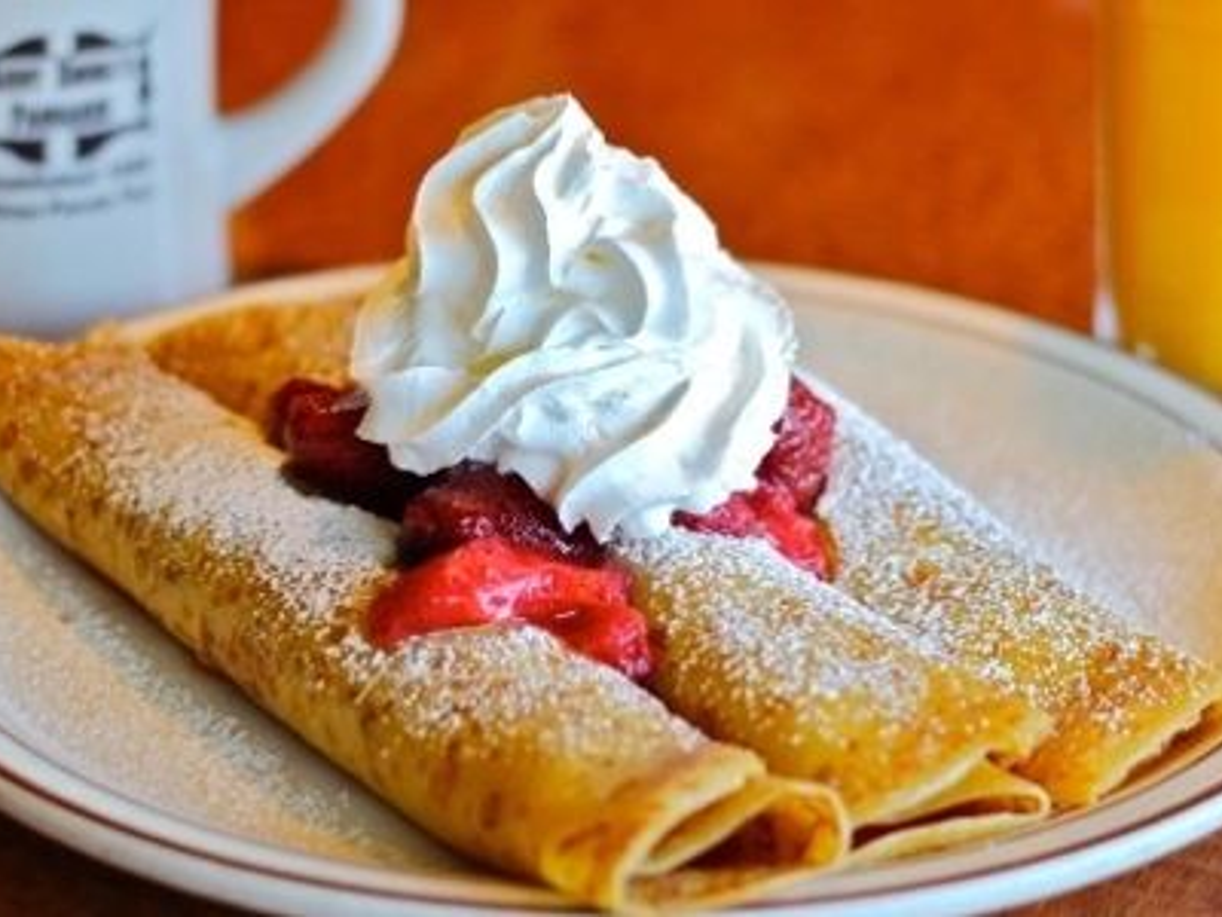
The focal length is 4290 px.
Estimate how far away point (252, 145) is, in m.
0.85
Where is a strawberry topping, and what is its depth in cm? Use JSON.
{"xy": [526, 539], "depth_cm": 68.1}
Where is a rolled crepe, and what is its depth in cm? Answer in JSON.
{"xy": [743, 640], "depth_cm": 65.4}
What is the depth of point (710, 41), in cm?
101.5
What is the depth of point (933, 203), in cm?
92.2
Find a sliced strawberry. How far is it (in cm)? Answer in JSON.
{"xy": [517, 597], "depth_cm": 66.3}
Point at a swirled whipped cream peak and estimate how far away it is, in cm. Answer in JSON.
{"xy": [572, 328], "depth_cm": 69.6}
